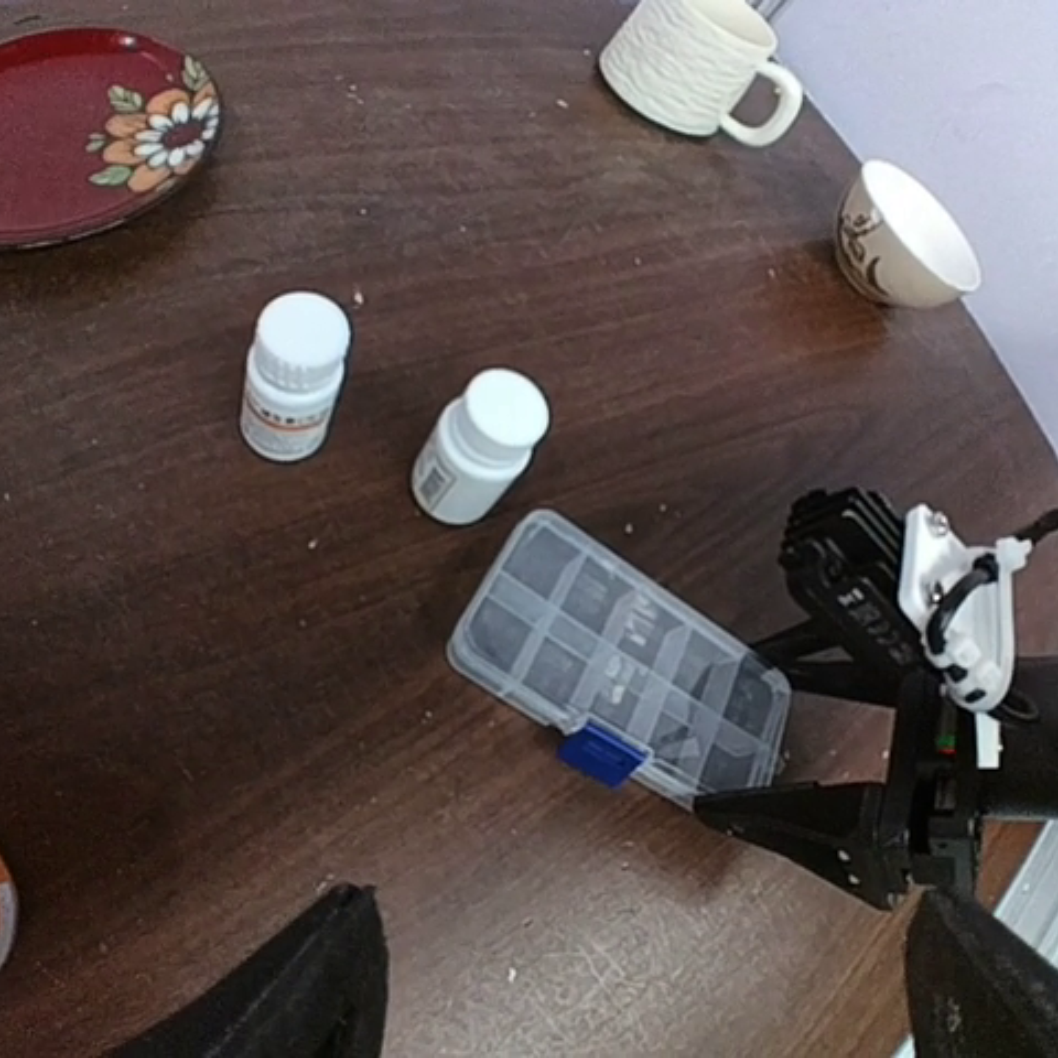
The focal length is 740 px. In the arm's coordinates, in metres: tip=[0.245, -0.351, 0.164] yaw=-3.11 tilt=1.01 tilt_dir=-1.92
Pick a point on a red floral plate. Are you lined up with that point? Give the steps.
Red floral plate: pixel (56, 133)
Spot straight below the gripper: (408, 908)
Error right in the image ~ -0.227 m
Error up in the image ~ 0.270 m
Image right, in the arm's axes = (cos(yaw), sin(yaw)) = (cos(-3.11), sin(-3.11)) = (-1.000, -0.032)
Image up, in the arm's axes = (-sin(yaw), cos(yaw)) = (0.032, -1.000)
Move = error right * image right + error up * image up = -0.227 * (-1.000, -0.032) + 0.270 * (0.032, -1.000) = (0.236, -0.263) m
Target = tip + move = (0.245, -0.351) + (0.236, -0.263) = (0.481, -0.614) m
Distance to move = sqrt(0.236**2 + (-0.263)**2) = 0.353 m
Lined up (within 0.02 m)? 0.353 >= 0.02, so no
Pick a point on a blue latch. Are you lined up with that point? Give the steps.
Blue latch: pixel (594, 750)
Spot straight below the gripper: (408, 908)
Error right in the image ~ 0.057 m
Error up in the image ~ 0.058 m
Image right, in the arm's axes = (cos(yaw), sin(yaw)) = (cos(-3.11), sin(-3.11)) = (-1.000, -0.032)
Image up, in the arm's axes = (-sin(yaw), cos(yaw)) = (0.032, -1.000)
Move = error right * image right + error up * image up = 0.057 * (-1.000, -0.032) + 0.058 * (0.032, -1.000) = (-0.055, -0.060) m
Target = tip + move = (0.245, -0.351) + (-0.055, -0.060) = (0.190, -0.411) m
Distance to move = sqrt((-0.055)**2 + (-0.060)**2) = 0.081 m
Lined up (within 0.02 m)? 0.081 >= 0.02, so no
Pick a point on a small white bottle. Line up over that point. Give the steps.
Small white bottle: pixel (492, 428)
Spot straight below the gripper: (408, 908)
Error right in the image ~ -0.006 m, ignoring height (the point only appears right of the landing spot because of the viewpoint)
Error up in the image ~ 0.141 m
Image right, in the arm's axes = (cos(yaw), sin(yaw)) = (cos(-3.11), sin(-3.11)) = (-1.000, -0.032)
Image up, in the arm's axes = (-sin(yaw), cos(yaw)) = (0.032, -1.000)
Move = error right * image right + error up * image up = -0.006 * (-1.000, -0.032) + 0.141 * (0.032, -1.000) = (0.011, -0.141) m
Target = tip + move = (0.245, -0.351) + (0.011, -0.141) = (0.256, -0.492) m
Distance to move = sqrt(0.011**2 + (-0.141)**2) = 0.141 m
Lined up before moving (within 0.02 m)? 0.141 >= 0.02, so no
